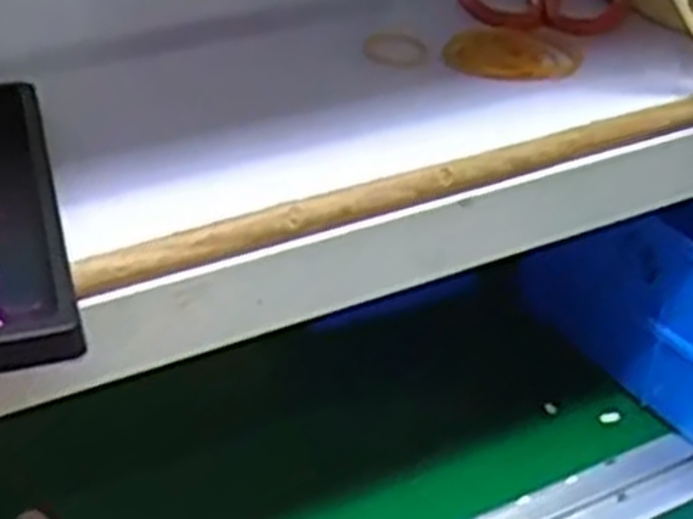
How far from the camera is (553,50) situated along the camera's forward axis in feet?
1.705

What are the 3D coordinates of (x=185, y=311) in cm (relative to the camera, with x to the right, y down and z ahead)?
(-5.8, 1.9, 40.8)

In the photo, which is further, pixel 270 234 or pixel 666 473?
pixel 666 473

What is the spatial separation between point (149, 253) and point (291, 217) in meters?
0.054

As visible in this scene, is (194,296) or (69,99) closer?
(194,296)

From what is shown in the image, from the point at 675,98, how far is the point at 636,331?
0.193 meters

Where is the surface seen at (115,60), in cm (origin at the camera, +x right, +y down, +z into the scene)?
(-12.0, -10.3, 58.4)

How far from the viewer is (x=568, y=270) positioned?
0.647 m

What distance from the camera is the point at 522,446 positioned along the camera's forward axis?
0.663 metres

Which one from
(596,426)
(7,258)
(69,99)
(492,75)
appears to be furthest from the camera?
(596,426)

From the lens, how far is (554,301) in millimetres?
665

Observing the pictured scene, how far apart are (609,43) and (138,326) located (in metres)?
0.266

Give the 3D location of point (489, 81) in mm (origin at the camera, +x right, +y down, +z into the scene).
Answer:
(64, -80, 499)

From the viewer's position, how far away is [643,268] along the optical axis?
62.4cm

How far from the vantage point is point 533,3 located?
550 mm

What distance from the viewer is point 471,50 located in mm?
514

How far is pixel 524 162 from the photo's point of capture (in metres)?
0.460

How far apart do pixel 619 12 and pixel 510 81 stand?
0.090 metres

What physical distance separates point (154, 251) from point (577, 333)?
0.343 m

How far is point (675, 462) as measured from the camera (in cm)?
62.6

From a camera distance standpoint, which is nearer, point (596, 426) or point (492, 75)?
point (492, 75)

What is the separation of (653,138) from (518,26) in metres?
0.087

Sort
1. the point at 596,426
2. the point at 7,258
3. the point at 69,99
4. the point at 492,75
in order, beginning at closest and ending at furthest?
1. the point at 7,258
2. the point at 492,75
3. the point at 69,99
4. the point at 596,426
